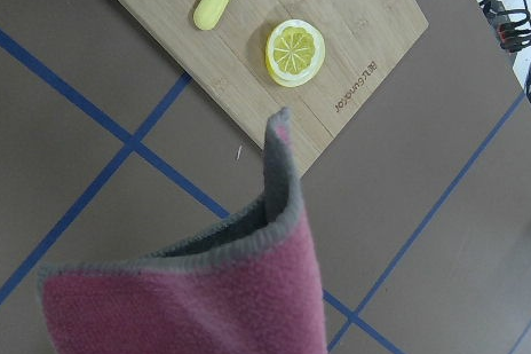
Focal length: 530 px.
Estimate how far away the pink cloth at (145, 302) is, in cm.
17.9
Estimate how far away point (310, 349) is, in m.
0.16
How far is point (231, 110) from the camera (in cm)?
51.4
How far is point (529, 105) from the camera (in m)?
0.77
